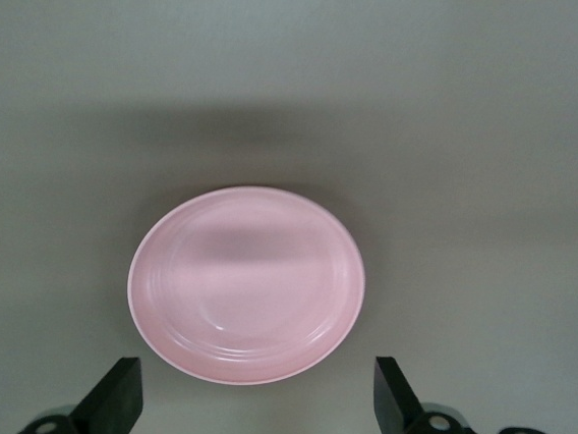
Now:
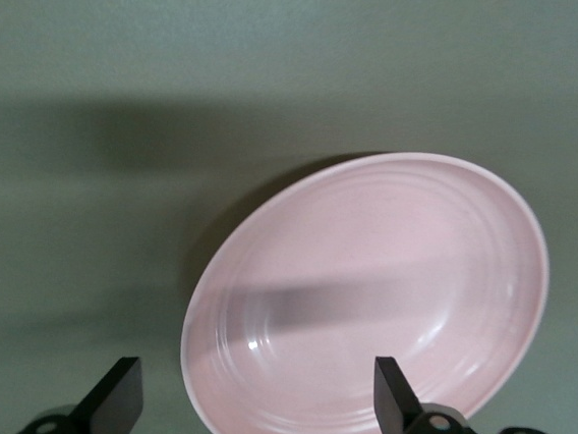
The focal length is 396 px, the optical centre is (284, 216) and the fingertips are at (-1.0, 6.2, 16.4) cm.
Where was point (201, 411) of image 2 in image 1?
[137, 319]
